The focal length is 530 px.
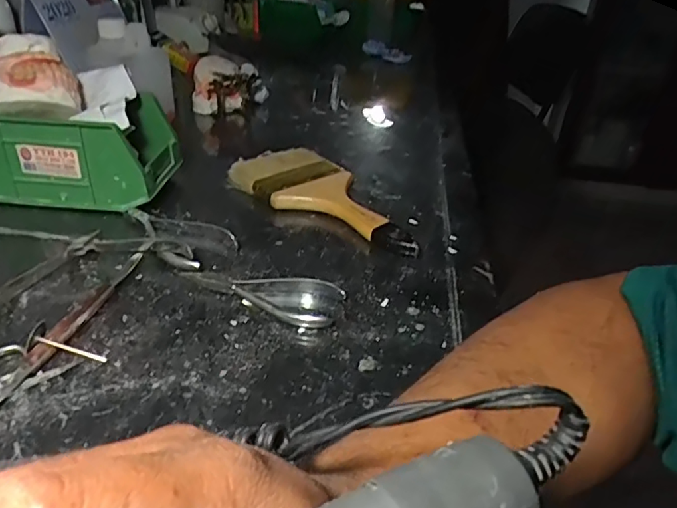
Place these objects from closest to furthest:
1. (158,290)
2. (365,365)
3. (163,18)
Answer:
(365,365) → (158,290) → (163,18)

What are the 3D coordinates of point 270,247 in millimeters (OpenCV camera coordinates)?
(-59, -5, 456)

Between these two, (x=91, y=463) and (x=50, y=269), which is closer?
(x=91, y=463)

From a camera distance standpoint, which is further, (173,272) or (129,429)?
(173,272)

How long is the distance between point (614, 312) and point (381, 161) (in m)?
0.376

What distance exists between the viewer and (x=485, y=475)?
0.125 m

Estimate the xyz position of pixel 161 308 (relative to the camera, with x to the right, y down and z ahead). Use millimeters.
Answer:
(-126, 39, 375)

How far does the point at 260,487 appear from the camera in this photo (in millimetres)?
124

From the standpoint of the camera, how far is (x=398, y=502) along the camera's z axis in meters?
0.117

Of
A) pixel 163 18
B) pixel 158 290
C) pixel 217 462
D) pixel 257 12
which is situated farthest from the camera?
pixel 257 12

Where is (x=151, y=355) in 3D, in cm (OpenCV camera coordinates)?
(-12.0, 6.5, 33.5)

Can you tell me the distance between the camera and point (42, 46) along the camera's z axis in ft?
1.529

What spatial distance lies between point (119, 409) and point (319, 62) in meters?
1.101

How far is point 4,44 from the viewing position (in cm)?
46.2

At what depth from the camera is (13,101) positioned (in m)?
0.445

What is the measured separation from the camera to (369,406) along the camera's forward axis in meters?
0.312

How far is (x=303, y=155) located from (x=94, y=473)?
0.511 meters

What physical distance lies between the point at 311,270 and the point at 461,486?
31.7cm

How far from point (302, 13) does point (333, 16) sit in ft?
0.344

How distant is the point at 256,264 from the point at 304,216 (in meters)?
0.099

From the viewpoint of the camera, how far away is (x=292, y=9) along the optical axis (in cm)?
116.4

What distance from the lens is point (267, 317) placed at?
37.1 centimetres

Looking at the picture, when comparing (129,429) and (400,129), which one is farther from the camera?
(400,129)
